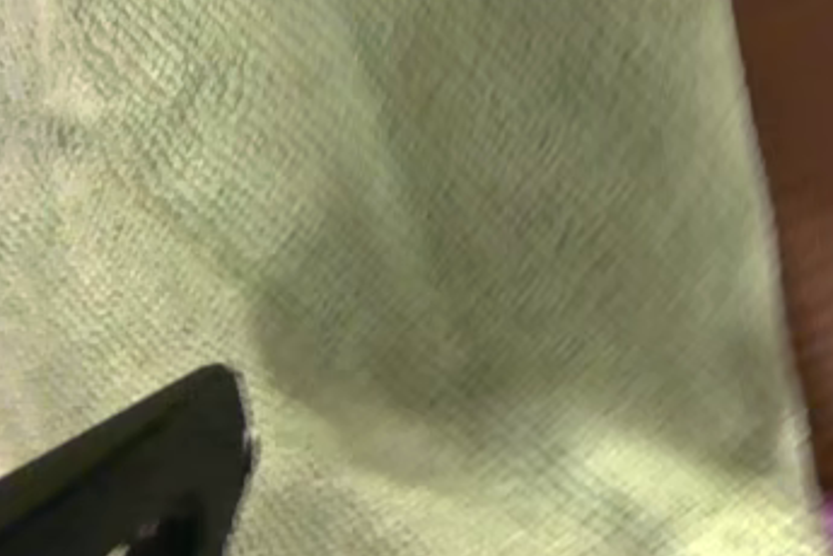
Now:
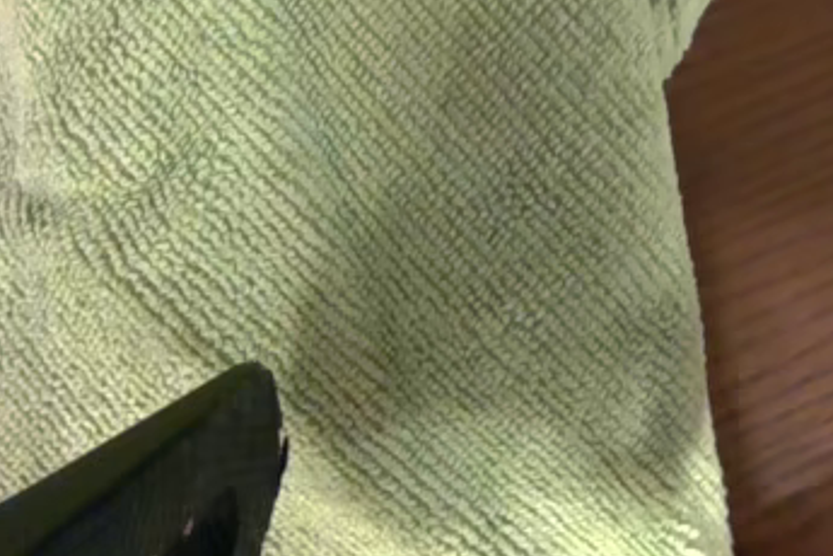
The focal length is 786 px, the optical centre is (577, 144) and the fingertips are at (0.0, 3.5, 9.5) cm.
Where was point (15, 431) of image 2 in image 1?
[66, 362]
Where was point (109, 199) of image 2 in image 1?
[140, 116]
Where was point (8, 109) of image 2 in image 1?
[35, 34]
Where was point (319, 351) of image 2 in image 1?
[367, 268]
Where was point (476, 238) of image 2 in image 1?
[526, 144]
